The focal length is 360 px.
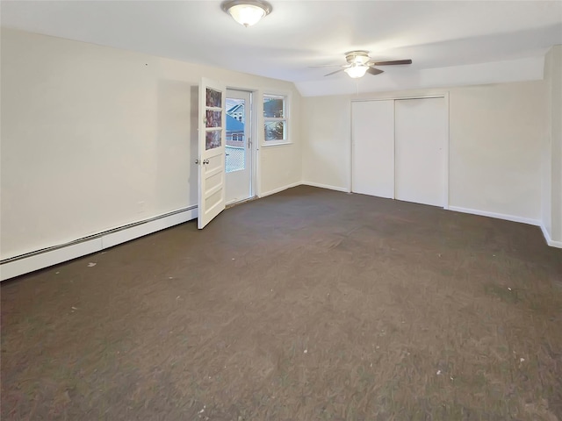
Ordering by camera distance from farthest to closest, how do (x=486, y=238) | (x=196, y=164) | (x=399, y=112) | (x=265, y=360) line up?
(x=399, y=112) → (x=196, y=164) → (x=486, y=238) → (x=265, y=360)

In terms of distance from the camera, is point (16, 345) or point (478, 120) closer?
point (16, 345)

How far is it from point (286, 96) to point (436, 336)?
550 cm

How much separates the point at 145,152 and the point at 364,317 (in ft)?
10.3

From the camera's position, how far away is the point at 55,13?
2.62 meters

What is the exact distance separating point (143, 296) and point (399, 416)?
202 cm

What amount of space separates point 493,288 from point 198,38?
343 centimetres

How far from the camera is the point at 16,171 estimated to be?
122 inches

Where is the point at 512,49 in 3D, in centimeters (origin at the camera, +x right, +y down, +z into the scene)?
(249, -173, 382)

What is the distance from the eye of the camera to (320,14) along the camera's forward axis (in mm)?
2643

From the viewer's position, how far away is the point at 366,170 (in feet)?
21.8

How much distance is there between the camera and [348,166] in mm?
6832

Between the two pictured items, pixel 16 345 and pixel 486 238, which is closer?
pixel 16 345

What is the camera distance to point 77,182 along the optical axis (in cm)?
357

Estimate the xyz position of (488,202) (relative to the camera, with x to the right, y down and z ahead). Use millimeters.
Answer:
(3004, -121, 5145)

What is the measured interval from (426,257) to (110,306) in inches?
114

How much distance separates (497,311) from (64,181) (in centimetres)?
390

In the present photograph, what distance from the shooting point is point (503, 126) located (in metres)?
4.84

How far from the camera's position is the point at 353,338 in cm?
227

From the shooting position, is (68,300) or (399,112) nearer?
(68,300)

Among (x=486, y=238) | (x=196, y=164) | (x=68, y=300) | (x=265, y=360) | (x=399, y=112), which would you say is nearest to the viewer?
(x=265, y=360)

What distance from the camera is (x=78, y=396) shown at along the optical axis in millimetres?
1776

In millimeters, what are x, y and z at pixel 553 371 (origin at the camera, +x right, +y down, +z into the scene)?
(1474, 871, 1922)
